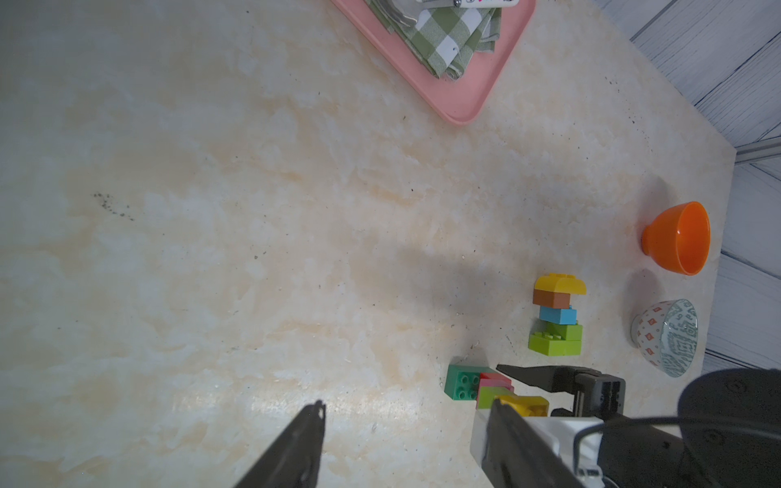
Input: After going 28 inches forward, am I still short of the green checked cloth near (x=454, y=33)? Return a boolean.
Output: false
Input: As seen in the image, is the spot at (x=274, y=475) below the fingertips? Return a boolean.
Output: true
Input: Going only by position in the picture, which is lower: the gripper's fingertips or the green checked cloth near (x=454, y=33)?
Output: the gripper's fingertips
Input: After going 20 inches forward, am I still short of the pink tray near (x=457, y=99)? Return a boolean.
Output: false
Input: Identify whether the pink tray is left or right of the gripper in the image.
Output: right
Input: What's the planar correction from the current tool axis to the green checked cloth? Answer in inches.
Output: right by 2.2 inches, up by 6.2 inches
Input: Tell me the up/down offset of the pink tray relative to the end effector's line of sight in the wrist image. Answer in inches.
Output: up by 3.9 inches
